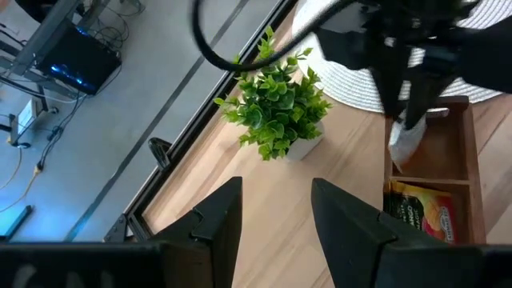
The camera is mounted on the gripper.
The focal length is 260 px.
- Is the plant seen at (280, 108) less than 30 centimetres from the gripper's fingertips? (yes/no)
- Yes
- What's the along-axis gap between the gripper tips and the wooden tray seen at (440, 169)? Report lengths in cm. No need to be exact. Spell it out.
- Sixteen centimetres
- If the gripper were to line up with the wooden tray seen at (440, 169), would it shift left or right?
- Right
